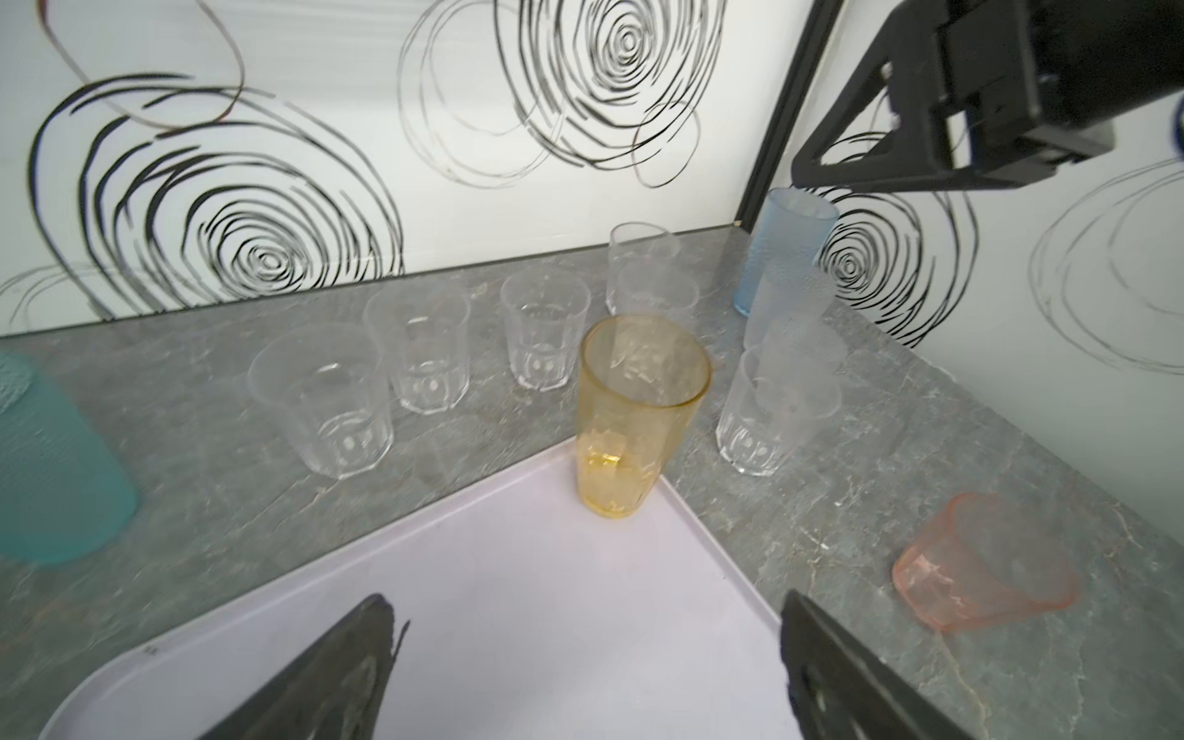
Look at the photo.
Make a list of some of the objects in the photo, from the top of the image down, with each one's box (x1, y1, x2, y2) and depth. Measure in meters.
- blue plastic cup: [733, 187, 839, 317]; 0.466 m
- white tray: [41, 441, 800, 740]; 0.282 m
- clear plastic cup: [892, 493, 1080, 631]; 0.286 m

